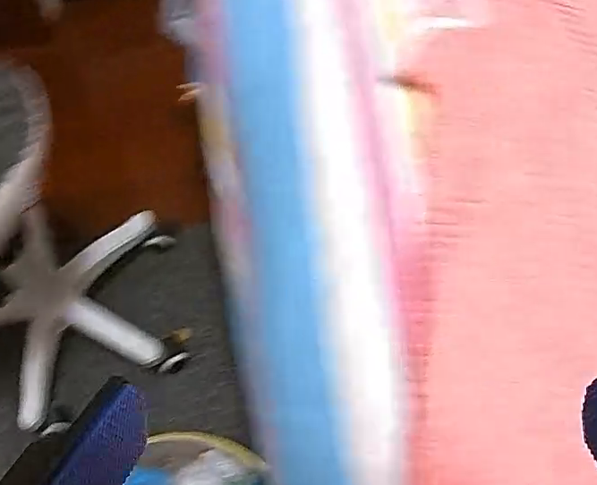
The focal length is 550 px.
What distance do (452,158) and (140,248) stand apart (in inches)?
29.27

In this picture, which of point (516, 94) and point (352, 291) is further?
point (516, 94)

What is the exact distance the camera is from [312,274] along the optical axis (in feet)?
1.012

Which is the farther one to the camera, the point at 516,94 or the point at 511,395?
the point at 516,94

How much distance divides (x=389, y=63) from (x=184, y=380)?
0.631 m

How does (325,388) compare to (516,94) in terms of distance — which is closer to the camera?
(325,388)

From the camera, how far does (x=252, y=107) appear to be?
1.258 ft

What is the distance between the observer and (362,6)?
1.304 feet

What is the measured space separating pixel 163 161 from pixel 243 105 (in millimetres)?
706

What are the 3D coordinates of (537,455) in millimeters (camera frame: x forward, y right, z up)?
(212, 101, -94)

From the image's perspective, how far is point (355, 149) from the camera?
0.333m

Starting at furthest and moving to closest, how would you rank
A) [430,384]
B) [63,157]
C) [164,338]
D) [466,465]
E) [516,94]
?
[63,157] > [164,338] > [516,94] > [430,384] > [466,465]

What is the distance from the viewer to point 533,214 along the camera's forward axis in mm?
271

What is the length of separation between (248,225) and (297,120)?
0.250 ft

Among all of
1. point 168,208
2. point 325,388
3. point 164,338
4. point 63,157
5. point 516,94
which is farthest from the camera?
point 63,157

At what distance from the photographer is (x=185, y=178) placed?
103.1 cm

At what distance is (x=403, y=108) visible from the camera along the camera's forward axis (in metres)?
0.340

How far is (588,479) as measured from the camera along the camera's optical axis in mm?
201

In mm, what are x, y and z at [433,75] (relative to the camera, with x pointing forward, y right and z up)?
(334, 84, 106)

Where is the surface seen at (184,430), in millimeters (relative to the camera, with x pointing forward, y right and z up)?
(799, -178, -284)

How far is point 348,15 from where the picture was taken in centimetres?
39.3

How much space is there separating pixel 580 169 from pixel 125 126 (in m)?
1.007

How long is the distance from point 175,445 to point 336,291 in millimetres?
359
